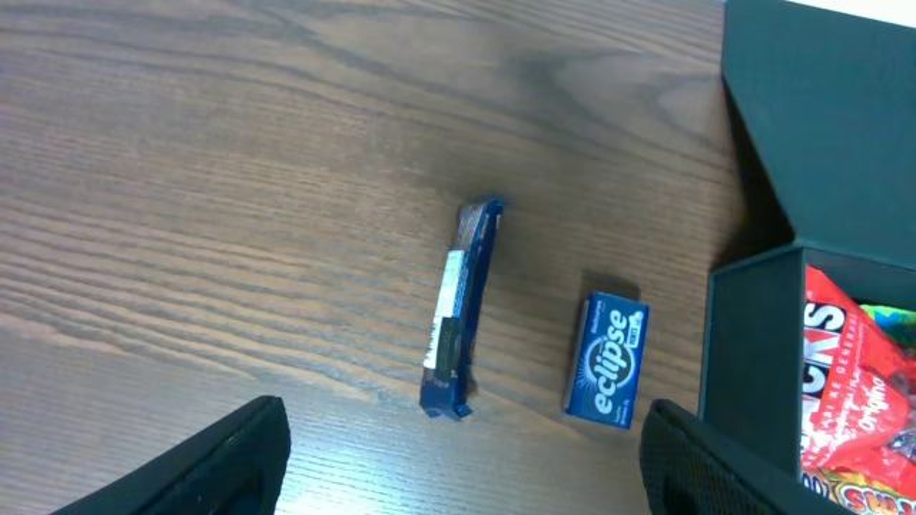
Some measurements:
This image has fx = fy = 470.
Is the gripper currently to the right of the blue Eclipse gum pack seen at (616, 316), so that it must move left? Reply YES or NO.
NO
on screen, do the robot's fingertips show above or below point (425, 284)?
below
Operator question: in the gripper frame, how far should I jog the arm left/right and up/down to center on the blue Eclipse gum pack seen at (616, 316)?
right: 9.6 centimetres, down: 8.6 centimetres
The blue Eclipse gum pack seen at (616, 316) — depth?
28.6 centimetres
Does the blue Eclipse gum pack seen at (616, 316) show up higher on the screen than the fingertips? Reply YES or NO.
YES
